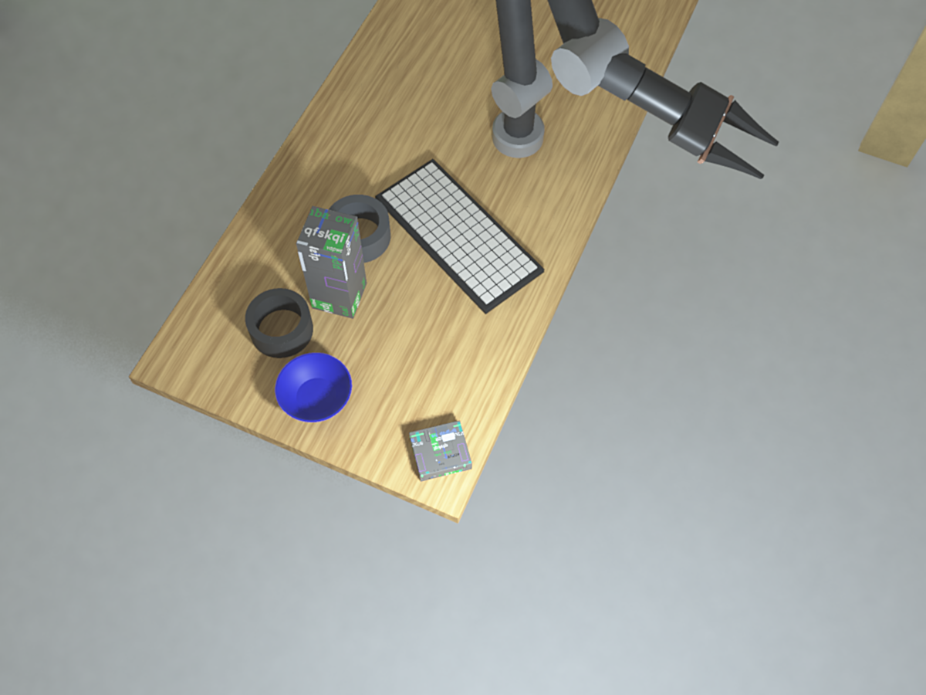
depth of the box at pixel (440,451) (m): 1.54
viewer distance to the keyboard at pixel (460,235) (m): 1.73
which nearer the point at (445,213) or the point at (123,589): point at (445,213)
more distant: the point at (820,680) or the bowl at pixel (313,387): point at (820,680)
